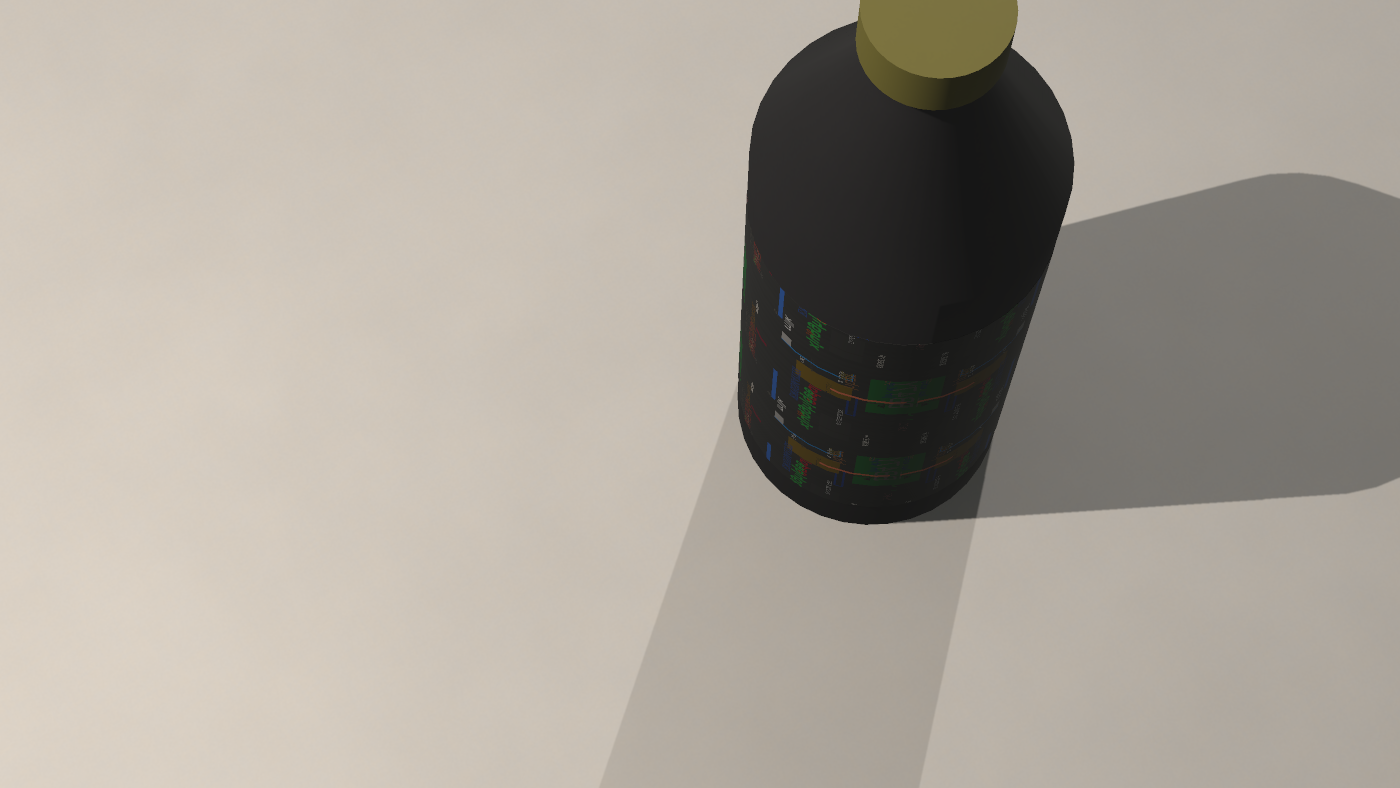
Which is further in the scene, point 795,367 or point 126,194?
point 126,194

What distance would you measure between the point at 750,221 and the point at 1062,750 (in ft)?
0.575

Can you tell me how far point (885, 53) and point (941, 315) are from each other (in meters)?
0.075

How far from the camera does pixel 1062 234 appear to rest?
2.290 feet

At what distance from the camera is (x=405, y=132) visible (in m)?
0.708

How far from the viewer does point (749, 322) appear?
1.977 feet

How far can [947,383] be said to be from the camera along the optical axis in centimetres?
57.7

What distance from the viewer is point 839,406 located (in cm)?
59.2

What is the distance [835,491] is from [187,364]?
0.585ft

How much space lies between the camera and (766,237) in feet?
1.785

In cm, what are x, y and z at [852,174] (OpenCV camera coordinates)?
(3.1, -4.4, 51.4)

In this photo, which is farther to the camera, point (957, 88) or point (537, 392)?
point (537, 392)

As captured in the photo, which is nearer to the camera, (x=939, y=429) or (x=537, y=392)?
(x=939, y=429)

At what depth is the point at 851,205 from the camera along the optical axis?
1.700ft

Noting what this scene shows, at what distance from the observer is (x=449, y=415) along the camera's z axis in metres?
0.679

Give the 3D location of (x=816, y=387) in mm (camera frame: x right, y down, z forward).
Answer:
(27, -2, 588)

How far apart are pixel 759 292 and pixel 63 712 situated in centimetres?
21.7

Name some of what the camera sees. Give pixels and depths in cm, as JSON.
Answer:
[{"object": "bottle", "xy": [895, 254], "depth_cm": 52.2}]
